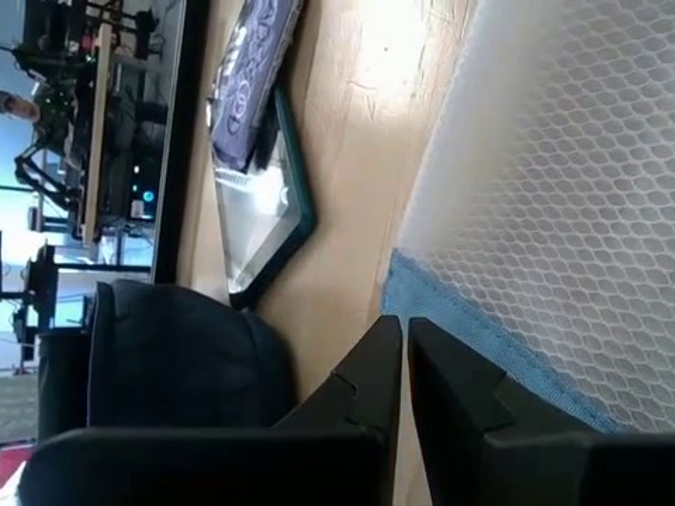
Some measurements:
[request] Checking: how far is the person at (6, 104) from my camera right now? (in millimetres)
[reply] 3124 mm from the camera.
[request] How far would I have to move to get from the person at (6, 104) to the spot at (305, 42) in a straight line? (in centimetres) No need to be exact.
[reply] 372 cm
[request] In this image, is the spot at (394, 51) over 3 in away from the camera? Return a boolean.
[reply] true
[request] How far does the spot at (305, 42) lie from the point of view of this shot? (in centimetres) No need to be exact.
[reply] The depth is 24 cm.
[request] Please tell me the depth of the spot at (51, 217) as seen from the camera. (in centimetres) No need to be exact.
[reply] Around 330 cm.
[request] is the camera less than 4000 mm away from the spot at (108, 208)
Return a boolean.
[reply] true
